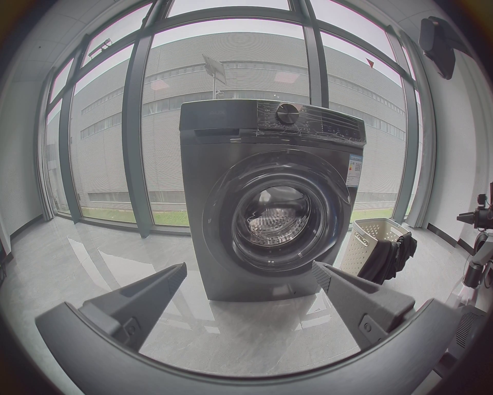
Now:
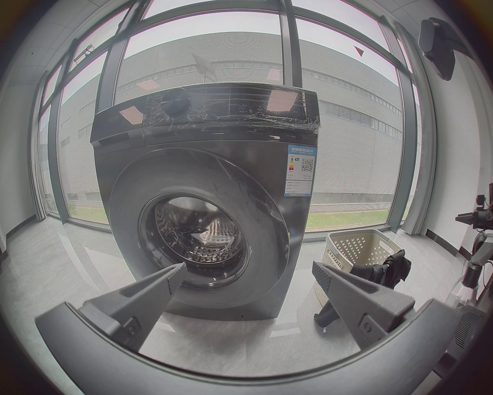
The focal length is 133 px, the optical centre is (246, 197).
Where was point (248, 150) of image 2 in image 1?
[330, 156]
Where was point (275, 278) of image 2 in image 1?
[337, 246]
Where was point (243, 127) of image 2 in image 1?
[329, 141]
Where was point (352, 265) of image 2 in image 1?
[377, 240]
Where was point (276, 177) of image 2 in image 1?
[342, 174]
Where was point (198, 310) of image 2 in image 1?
[258, 292]
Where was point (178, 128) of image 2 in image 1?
[289, 134]
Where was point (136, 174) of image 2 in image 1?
[255, 166]
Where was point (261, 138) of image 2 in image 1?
[337, 149]
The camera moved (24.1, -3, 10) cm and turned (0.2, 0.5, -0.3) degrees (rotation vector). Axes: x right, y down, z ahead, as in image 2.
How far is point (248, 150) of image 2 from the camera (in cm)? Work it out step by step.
In image 1: (330, 156)
Lens distortion: too large to triangulate
Depth by eye ≈ 24.7 cm
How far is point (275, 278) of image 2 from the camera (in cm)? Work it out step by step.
In image 1: (337, 246)
Lens distortion: too large to triangulate
Depth by eye ≈ 29.6 cm
